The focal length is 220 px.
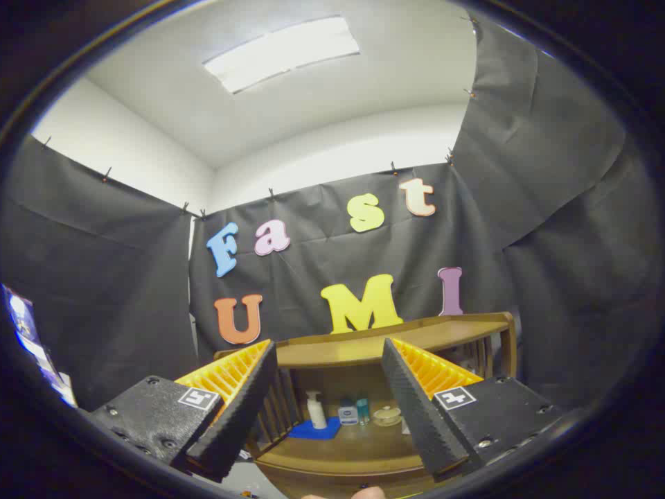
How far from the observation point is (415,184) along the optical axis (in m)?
1.135

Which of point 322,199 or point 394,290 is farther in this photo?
point 322,199

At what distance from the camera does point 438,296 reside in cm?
90.3

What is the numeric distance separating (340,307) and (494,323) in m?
0.734

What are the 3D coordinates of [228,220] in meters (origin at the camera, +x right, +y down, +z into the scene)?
(-0.684, -0.219, 1.346)

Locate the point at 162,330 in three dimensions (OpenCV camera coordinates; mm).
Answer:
(-897, 486, 838)

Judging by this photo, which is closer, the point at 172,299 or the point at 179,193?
the point at 172,299

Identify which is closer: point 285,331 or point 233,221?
point 285,331

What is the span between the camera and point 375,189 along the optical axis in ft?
3.898

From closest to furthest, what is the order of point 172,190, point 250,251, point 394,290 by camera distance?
point 394,290 → point 250,251 → point 172,190

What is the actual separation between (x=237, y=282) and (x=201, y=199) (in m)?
1.198

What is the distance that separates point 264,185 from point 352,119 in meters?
1.085

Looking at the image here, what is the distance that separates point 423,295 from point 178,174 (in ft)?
7.091

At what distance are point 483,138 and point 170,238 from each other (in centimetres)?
182.7

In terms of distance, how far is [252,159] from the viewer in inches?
72.59

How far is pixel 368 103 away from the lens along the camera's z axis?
5.207 ft

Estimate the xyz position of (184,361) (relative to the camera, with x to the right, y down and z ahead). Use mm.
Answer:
(-811, 704, 863)

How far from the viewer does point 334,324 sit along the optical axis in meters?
0.946

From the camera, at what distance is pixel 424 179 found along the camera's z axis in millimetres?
1134

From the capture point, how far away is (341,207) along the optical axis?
118.6 centimetres

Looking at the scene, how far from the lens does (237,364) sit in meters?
0.101

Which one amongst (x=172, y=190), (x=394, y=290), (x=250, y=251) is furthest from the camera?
(x=172, y=190)

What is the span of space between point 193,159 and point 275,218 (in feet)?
4.788
